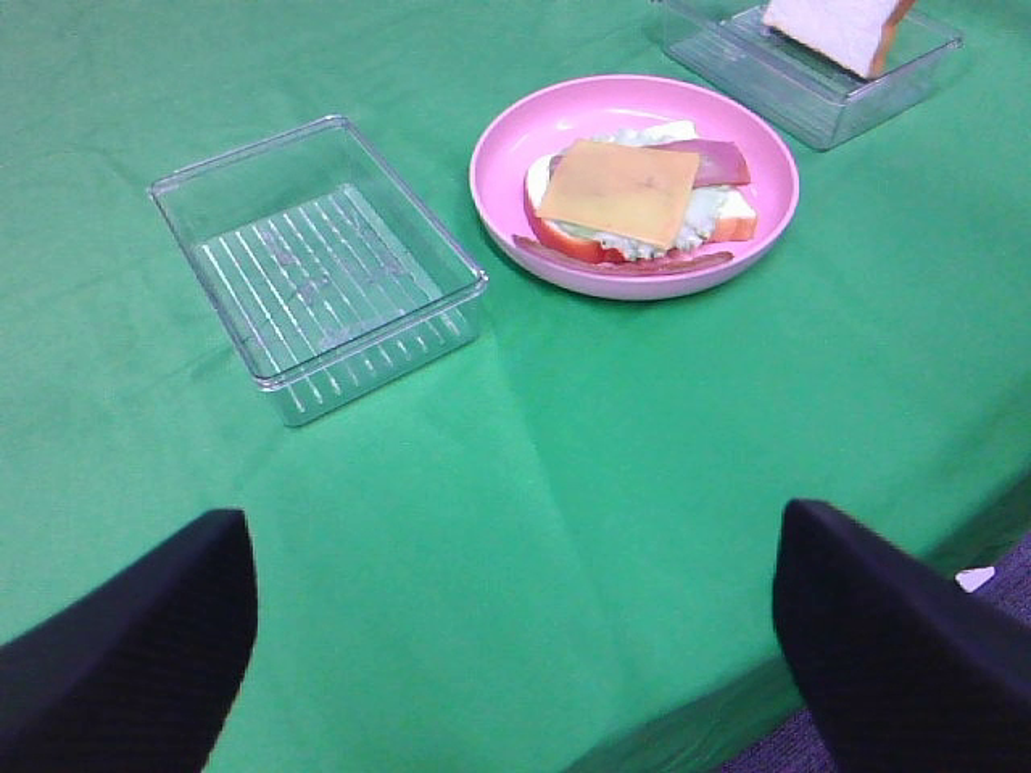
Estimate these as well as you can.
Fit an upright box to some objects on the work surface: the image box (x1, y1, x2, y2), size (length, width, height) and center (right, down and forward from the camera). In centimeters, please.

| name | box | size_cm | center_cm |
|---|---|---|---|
| clear plastic container | [150, 116, 487, 425] | [18.9, 13.2, 4.8] | [-11.7, -7.7, 47.5] |

